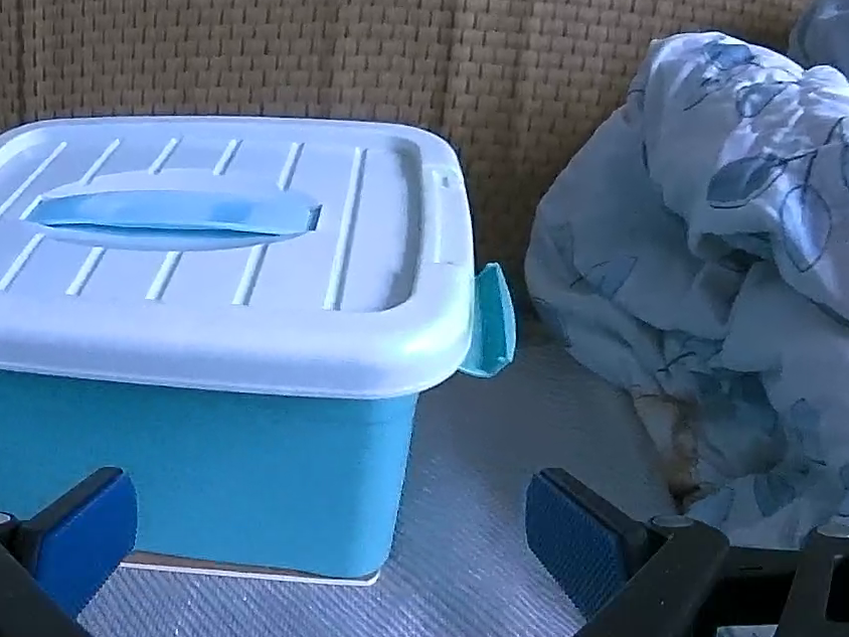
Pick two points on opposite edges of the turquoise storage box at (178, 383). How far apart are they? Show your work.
Real span ~ 22.6 cm
Endpoints: (171, 558), (190, 118)
Span in pixels = sqrt((190 - 171)**2 + (558 - 118)**2) = 440 px
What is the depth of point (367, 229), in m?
0.310
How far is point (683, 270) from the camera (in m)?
0.386
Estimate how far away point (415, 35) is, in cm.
51.1
